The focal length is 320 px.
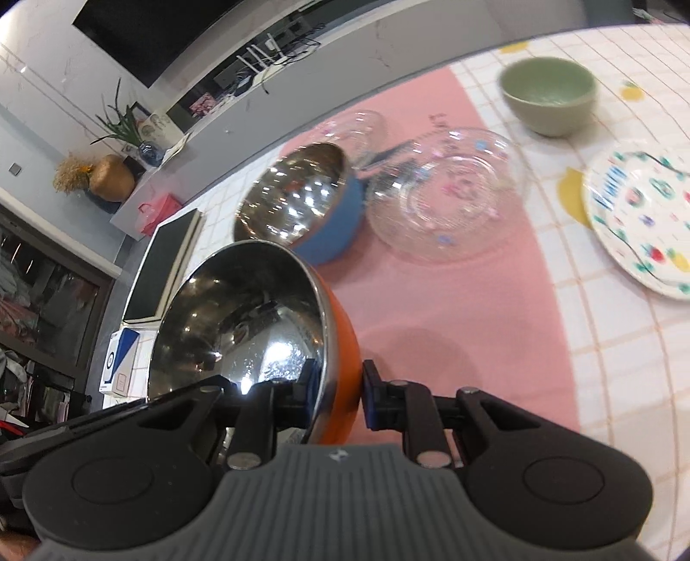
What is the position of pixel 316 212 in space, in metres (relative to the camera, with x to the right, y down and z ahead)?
(-0.022, -0.074, 0.297)

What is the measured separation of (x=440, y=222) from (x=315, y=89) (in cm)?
131.5

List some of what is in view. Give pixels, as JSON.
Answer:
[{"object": "clear glass plate", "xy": [448, 193]}]

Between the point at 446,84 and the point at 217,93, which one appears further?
the point at 217,93

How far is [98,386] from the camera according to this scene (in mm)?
1613

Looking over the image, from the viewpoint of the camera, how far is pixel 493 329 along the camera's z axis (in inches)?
7.97

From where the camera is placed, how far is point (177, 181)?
1677 mm

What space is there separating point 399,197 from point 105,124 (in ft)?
6.776

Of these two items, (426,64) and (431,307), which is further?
(426,64)

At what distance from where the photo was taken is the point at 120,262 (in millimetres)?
2150

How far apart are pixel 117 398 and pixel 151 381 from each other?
447 millimetres

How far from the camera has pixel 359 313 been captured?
268 millimetres

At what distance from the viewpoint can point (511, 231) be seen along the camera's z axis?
0.223 meters

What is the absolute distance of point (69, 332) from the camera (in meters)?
2.007

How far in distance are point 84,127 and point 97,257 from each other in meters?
1.014

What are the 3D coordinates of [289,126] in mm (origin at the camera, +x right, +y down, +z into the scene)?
(-250, -804, 1422)

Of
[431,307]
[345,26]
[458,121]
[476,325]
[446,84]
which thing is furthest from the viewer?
[345,26]

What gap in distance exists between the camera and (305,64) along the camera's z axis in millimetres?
1139
